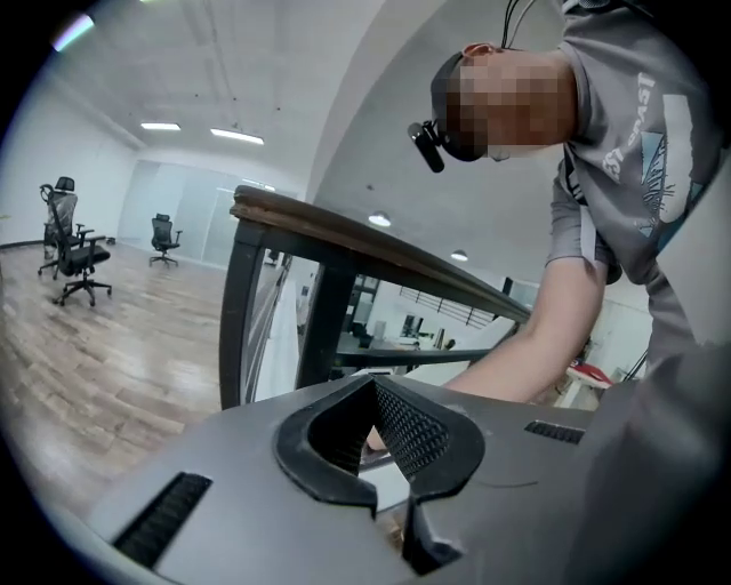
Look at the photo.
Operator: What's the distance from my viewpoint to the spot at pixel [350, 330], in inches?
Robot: 396.6in.
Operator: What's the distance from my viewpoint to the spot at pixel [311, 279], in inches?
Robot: 324.8in.
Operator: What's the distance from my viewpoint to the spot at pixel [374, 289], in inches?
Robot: 402.6in.
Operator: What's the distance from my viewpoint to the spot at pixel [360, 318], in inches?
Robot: 403.3in.
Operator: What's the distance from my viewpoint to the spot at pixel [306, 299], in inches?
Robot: 327.3in.
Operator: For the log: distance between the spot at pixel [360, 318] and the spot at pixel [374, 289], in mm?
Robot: Roughly 1903mm in a straight line.
